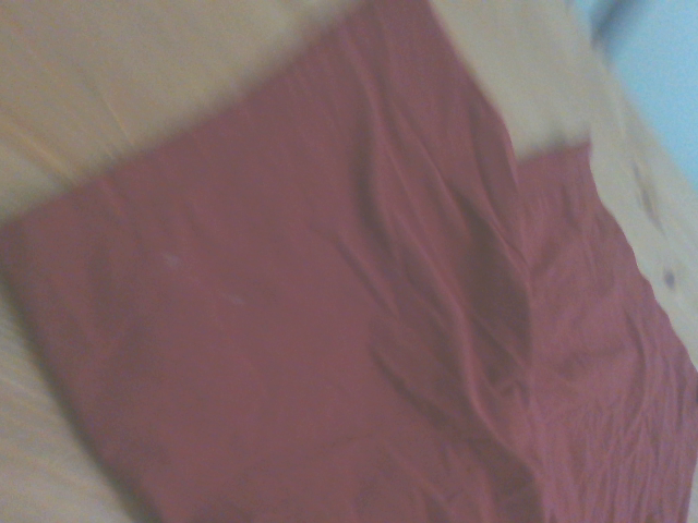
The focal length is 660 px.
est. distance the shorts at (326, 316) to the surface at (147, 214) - 96 mm.
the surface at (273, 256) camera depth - 303 mm.
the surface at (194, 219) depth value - 283 mm.
